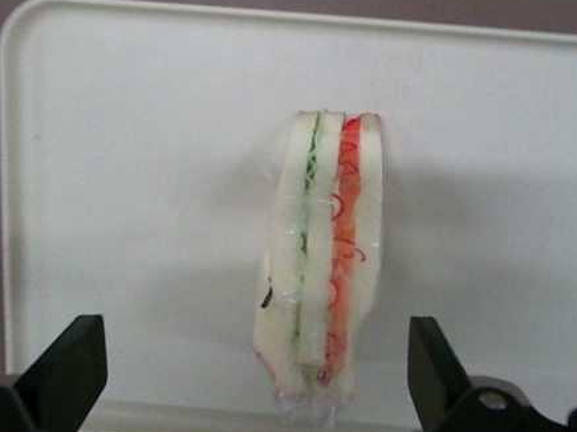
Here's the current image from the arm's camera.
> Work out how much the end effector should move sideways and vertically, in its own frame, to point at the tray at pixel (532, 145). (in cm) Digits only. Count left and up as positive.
(-14.3, 3.9)
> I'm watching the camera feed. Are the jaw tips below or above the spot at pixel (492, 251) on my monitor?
below
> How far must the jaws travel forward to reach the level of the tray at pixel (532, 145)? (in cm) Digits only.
13.0
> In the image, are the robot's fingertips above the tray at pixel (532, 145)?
no
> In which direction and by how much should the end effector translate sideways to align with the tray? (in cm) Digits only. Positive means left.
-14.3
